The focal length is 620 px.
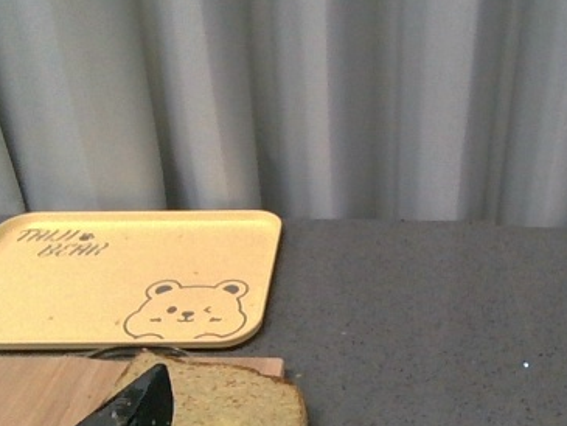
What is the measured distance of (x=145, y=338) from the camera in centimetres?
54.7

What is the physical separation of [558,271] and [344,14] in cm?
34.0

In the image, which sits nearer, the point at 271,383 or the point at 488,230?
the point at 271,383

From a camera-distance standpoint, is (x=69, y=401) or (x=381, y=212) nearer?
(x=69, y=401)

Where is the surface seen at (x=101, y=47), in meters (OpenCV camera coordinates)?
(-0.181, -0.167, 0.661)

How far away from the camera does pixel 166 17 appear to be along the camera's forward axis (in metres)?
0.652

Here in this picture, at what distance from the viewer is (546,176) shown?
66.4 centimetres

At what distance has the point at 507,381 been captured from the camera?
1.515ft

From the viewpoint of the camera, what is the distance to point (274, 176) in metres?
0.753

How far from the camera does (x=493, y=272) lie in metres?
0.606

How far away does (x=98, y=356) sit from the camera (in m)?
0.524

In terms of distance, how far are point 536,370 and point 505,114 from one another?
0.314 metres

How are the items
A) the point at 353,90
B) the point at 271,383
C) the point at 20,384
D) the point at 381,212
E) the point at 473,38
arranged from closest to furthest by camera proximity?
the point at 271,383 → the point at 20,384 → the point at 473,38 → the point at 353,90 → the point at 381,212

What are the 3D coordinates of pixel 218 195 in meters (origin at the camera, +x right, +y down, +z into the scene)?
(-0.073, -0.020, 0.730)

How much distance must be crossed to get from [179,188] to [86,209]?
0.354ft

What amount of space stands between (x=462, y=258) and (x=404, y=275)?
7.1 centimetres

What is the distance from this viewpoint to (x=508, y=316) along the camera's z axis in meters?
0.535

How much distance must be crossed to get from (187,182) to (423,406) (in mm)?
406

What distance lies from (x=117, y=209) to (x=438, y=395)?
1.475ft

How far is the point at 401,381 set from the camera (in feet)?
1.549

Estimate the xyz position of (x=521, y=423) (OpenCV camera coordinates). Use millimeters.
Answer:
(171, 152, 423)

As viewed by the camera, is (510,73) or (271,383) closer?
(271,383)

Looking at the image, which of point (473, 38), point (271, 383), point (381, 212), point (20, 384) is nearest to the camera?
point (271, 383)
